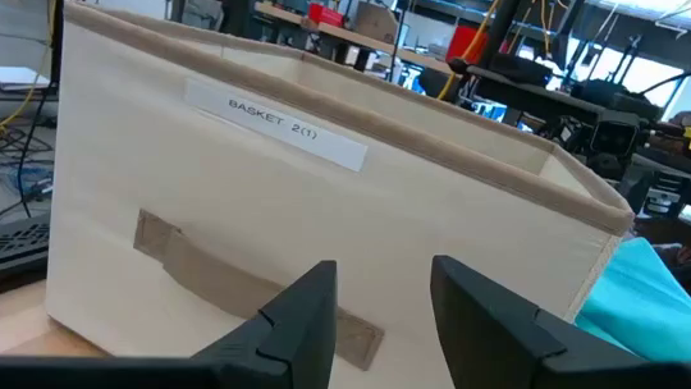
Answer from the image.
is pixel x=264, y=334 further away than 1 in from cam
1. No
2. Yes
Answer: 2
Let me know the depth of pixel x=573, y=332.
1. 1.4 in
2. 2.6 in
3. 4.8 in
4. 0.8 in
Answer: 2
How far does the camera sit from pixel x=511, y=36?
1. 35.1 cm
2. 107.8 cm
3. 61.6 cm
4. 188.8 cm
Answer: 2
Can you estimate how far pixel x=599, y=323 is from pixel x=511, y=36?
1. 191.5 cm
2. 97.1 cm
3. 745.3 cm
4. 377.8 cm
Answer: 2
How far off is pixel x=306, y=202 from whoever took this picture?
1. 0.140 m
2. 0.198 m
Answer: 2
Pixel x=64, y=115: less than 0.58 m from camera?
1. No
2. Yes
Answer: 2
